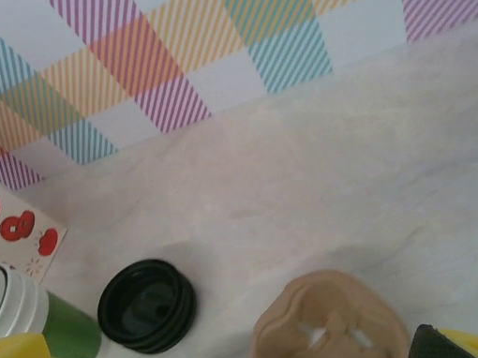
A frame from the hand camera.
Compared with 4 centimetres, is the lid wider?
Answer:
yes
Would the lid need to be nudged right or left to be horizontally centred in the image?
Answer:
right
